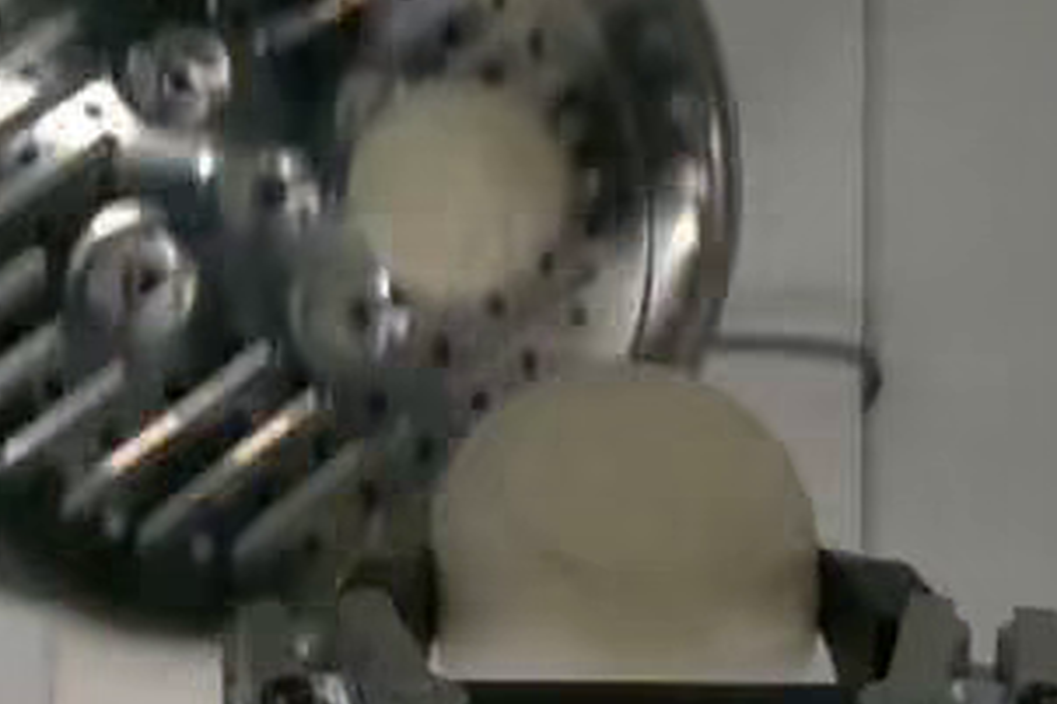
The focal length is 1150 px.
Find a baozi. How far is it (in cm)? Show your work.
Position in the image: (614, 530)
Edges: (432, 525), (813, 525)
Span in the image = 813 − 432 = 381 px
Real span ≈ 7.7 cm
Distance from the camera = focal length × real span ÷ span in the image = 1150 × 7.7 ÷ 381 = 23.2 cm
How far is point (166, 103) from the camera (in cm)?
40.3
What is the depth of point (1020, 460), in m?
0.628
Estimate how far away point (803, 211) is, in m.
0.635
